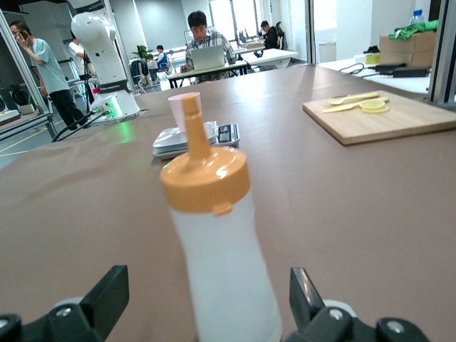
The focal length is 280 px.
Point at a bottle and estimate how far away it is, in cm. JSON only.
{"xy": [206, 182], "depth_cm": 14.3}
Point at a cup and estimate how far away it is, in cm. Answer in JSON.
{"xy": [174, 101], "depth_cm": 61.8}
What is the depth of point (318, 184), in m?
0.423
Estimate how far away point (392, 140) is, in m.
0.527
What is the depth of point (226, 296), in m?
0.176
